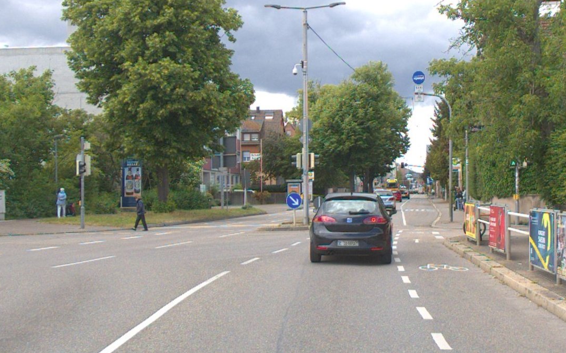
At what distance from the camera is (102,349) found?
26.8ft

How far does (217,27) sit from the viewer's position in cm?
4956

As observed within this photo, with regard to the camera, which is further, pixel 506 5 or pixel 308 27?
pixel 308 27

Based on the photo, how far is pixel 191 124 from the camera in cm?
4670

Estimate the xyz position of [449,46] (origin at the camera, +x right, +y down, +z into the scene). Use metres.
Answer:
(5.24, -3.91, 26.37)

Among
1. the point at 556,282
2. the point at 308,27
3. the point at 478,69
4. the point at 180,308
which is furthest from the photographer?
the point at 308,27

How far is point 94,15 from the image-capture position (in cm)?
4909

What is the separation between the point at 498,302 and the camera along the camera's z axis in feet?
38.4

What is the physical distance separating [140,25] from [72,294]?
34.6 m

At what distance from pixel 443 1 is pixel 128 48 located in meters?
25.8

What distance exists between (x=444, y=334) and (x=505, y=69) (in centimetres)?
1479

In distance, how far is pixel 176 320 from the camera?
32.7 feet

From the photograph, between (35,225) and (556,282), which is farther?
(35,225)

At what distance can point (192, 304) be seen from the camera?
36.9 ft

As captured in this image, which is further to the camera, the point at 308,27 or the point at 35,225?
the point at 35,225

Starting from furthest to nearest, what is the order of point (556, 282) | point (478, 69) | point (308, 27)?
point (308, 27)
point (478, 69)
point (556, 282)

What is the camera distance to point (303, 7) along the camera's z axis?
35706 millimetres

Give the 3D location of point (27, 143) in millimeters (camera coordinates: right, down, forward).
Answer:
(-13932, -1734, 47392)

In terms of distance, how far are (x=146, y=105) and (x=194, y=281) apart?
3124 centimetres

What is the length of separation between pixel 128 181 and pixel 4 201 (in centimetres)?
1435

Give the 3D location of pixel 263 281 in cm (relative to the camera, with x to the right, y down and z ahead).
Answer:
(-33, 168, 1428)

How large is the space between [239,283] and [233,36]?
37.1 meters

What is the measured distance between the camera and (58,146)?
51088mm
